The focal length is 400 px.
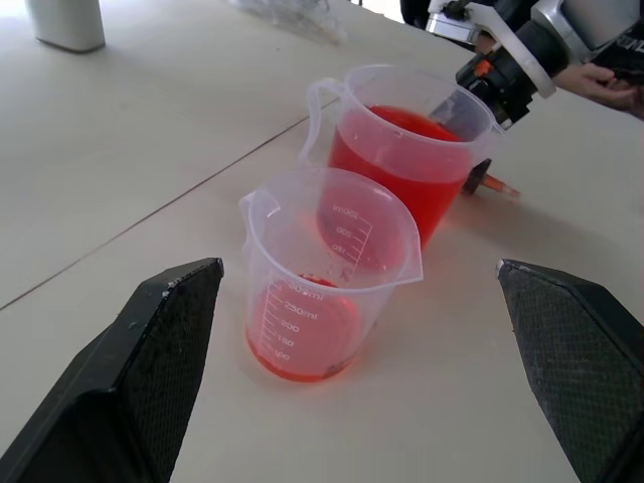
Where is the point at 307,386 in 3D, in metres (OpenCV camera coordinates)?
(-0.008, 0.075, 0.209)

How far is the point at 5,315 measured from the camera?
199 millimetres

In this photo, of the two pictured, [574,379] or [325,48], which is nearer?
[574,379]

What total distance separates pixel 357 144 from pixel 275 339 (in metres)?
0.117

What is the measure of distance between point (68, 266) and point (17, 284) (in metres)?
0.025

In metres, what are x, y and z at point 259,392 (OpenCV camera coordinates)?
(-0.032, 0.075, 0.200)

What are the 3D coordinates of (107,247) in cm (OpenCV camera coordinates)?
(-13.1, 0.2, 23.9)

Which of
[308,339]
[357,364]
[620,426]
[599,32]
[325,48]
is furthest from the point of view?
[325,48]

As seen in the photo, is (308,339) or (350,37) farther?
(350,37)

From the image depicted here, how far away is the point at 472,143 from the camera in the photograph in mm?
215

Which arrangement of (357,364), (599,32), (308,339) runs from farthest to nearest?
(599,32) > (357,364) > (308,339)

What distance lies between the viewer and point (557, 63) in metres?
0.290

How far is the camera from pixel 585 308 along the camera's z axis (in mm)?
69

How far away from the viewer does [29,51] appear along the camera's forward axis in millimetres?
362

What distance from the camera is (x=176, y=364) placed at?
0.234ft

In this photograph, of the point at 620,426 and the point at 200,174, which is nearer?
the point at 620,426

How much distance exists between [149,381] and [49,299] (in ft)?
0.623

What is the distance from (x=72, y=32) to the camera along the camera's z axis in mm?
367

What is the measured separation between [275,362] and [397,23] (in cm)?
65.3

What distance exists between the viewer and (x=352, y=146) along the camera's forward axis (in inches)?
9.07

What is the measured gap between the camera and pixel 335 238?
0.223 meters

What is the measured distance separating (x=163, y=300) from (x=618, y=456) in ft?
0.259
